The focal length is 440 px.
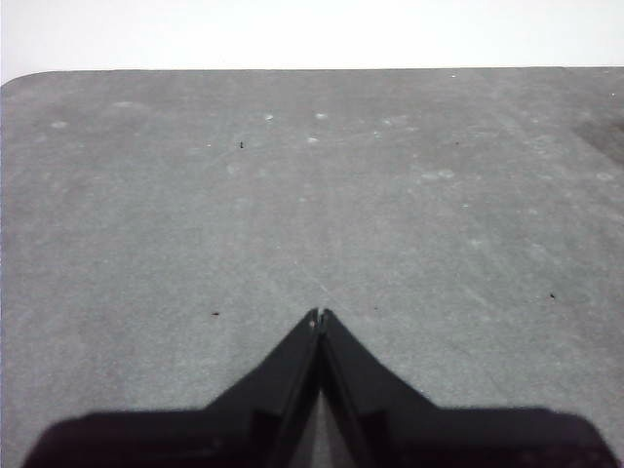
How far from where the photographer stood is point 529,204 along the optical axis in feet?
1.26

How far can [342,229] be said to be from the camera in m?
0.35

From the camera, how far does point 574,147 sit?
18.82 inches

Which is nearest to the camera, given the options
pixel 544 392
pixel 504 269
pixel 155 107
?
pixel 544 392

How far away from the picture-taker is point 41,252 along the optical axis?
317 millimetres

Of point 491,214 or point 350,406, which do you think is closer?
point 350,406

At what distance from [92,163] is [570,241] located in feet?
1.39

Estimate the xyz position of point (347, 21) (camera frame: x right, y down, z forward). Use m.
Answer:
(0.041, -0.310, 0.647)

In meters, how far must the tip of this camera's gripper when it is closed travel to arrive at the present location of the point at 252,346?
0.13

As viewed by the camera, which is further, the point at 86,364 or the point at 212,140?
the point at 212,140

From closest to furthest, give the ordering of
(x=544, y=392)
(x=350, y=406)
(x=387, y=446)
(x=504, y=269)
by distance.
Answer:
(x=387, y=446), (x=350, y=406), (x=544, y=392), (x=504, y=269)

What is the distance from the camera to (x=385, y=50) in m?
0.67

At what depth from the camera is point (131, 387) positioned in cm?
23.0

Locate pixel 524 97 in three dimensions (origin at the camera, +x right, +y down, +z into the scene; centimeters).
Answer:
(27.5, -18.4, 59.7)

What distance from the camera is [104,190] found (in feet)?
1.26

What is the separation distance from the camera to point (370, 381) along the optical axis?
89 millimetres

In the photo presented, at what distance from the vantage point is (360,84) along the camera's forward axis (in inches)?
24.99

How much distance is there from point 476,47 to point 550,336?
555 mm

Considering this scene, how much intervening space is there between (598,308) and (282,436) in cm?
27.8

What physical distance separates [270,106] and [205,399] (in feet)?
1.35

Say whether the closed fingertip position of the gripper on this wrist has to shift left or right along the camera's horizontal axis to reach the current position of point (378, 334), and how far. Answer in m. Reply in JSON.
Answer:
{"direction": "right", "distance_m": 0.035}

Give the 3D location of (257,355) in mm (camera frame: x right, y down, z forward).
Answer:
(-34, 68, 248)

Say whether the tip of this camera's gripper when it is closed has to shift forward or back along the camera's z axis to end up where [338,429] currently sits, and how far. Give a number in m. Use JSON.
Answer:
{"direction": "back", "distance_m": 0.036}

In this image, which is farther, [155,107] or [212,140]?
[155,107]

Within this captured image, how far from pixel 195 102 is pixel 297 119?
13.9 centimetres

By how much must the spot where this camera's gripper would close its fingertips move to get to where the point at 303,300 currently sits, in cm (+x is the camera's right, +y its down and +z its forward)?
(-1.0, 1.6, 15.0)

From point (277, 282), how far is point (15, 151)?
33.0cm
